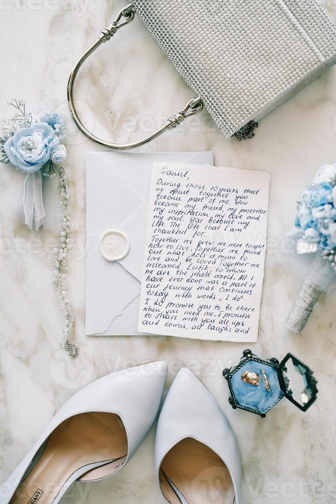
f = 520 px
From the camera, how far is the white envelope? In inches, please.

20.3 in

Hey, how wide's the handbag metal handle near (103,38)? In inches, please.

4.7 in

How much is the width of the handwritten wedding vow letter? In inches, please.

4.5 in

